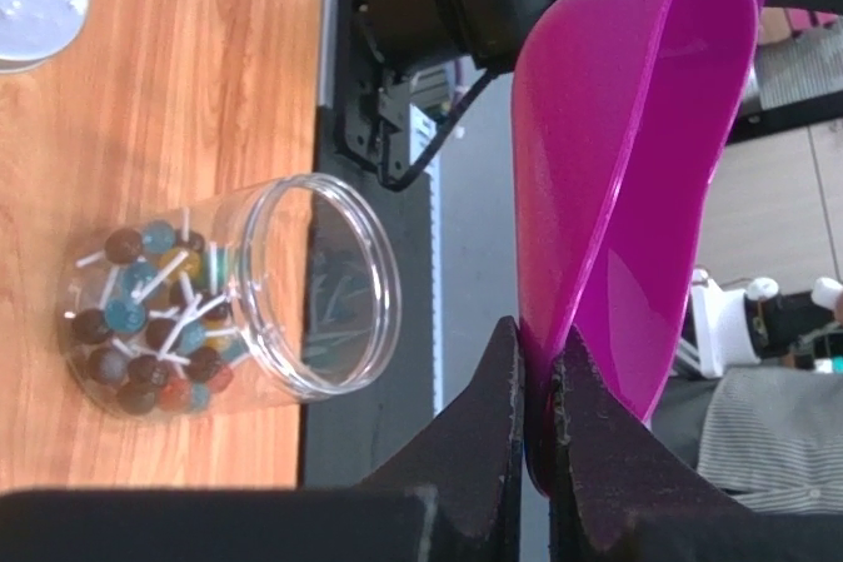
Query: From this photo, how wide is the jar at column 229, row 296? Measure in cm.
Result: 7.8 cm
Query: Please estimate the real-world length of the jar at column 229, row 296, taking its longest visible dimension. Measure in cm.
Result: 12.9 cm
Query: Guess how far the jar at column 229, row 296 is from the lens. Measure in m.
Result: 0.291 m
